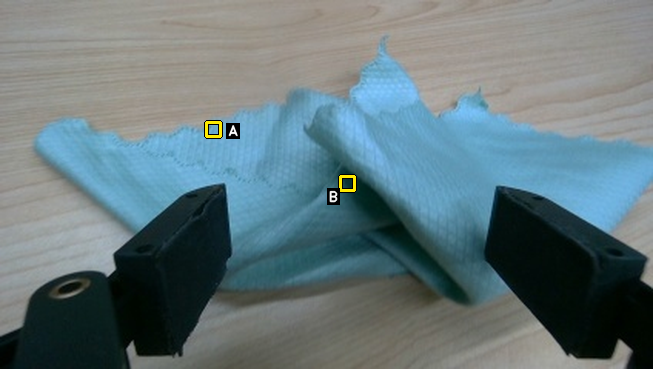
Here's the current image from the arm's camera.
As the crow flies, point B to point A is 8.2 centimetres.
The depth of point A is 15.8 centimetres.
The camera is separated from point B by 11.0 centimetres.
